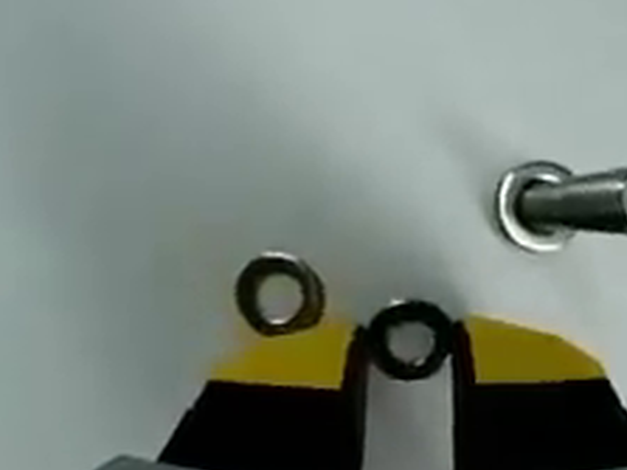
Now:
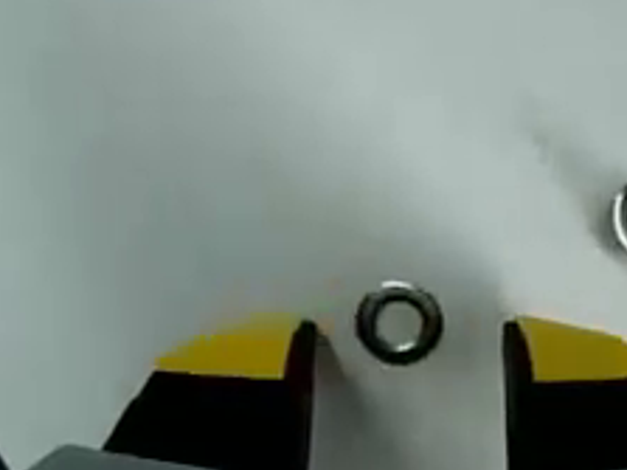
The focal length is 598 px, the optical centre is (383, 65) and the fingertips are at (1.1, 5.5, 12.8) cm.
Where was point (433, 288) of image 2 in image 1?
[317, 264]
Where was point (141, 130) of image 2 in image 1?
[39, 93]
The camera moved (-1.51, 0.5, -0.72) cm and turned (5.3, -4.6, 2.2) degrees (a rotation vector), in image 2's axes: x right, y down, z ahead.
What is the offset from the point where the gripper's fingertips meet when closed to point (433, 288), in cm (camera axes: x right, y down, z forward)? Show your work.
Same point in image 1: (317, 264)
Lens distortion: too large to triangulate
Depth by eye ≈ 13.1 cm
Right of the camera ≈ 1.2 cm
Down from the camera ≈ 5.2 cm
Offset = (right, down, depth) - fingertips = (1.2, 5.2, 13.1) - (1.1, 5.5, 12.8) = (0.1, -0.3, 0.3) cm
Would the fingertips close on that exact spot? yes
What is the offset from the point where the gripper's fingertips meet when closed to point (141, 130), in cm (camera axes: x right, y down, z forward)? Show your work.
Same point in image 1: (39, 93)
Lens distortion: too large to triangulate
Depth by eye ≈ 14.7 cm
Right of the camera ≈ -6.3 cm
Down from the camera ≈ 1.7 cm
Offset = (right, down, depth) - fingertips = (-6.3, 1.7, 14.7) - (1.1, 5.5, 12.8) = (-7.4, -3.8, 1.9) cm
Would the fingertips close on that exact spot? no
